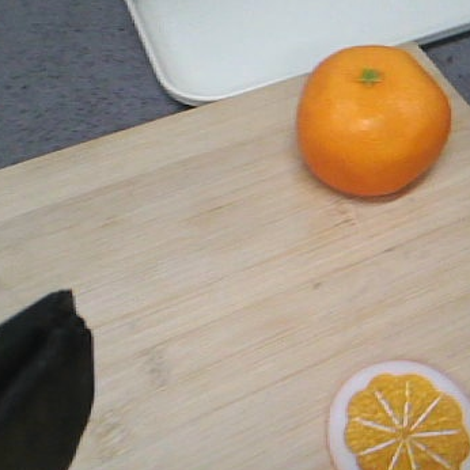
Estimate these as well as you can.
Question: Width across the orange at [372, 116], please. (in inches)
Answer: Around 2.8 in, I'd say.

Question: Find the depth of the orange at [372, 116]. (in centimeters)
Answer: About 29.7 cm.

